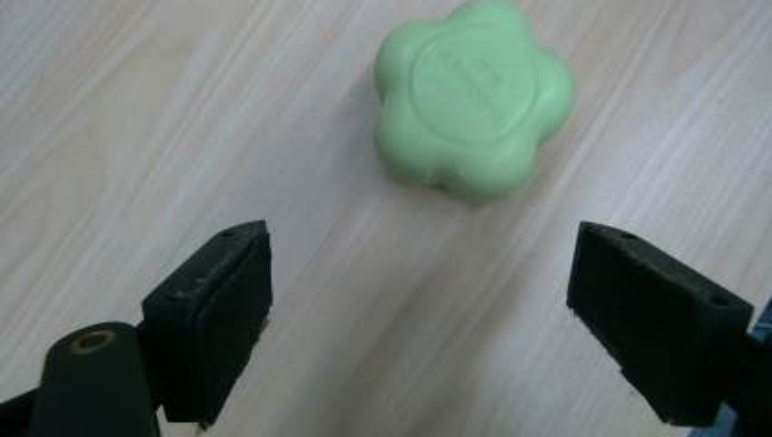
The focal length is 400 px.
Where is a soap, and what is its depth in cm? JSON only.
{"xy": [474, 95], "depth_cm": 11.8}
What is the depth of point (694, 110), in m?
0.147
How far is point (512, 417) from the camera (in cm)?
14.0
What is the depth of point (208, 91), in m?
0.161
